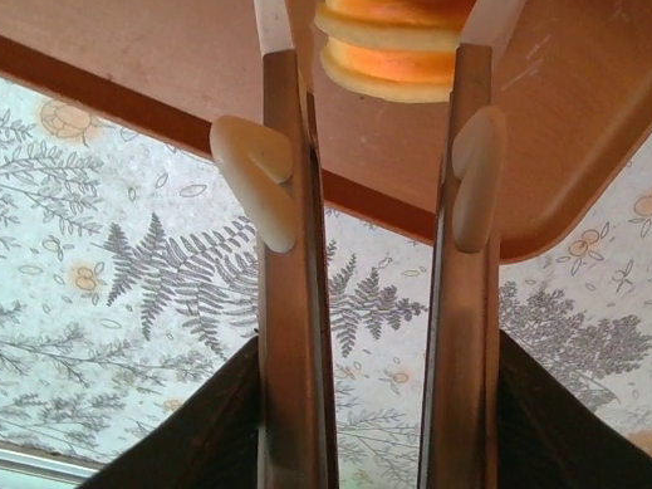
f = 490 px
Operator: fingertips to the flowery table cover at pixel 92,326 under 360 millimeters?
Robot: Yes
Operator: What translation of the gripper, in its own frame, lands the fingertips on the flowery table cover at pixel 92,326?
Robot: Left 140 millimeters, down 99 millimeters, forward 116 millimeters
